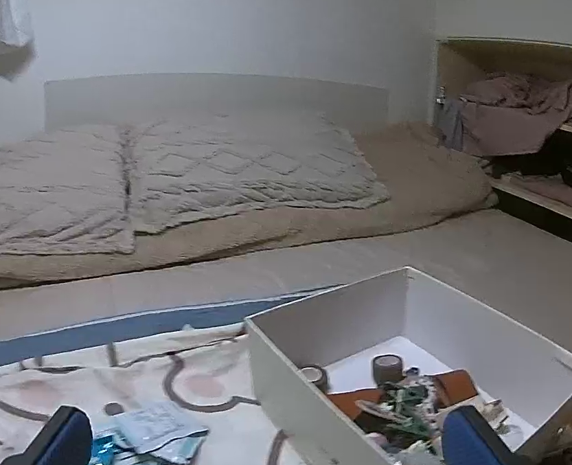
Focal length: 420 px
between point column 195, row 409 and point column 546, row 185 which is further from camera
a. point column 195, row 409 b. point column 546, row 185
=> b
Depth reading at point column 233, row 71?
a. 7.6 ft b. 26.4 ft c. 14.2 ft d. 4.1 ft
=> d
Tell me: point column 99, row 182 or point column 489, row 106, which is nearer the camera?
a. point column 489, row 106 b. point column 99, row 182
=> b
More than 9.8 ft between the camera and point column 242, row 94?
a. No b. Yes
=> a
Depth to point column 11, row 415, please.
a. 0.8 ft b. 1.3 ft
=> b
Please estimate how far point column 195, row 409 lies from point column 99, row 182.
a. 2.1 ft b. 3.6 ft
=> a
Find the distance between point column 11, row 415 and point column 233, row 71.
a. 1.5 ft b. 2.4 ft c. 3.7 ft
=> c
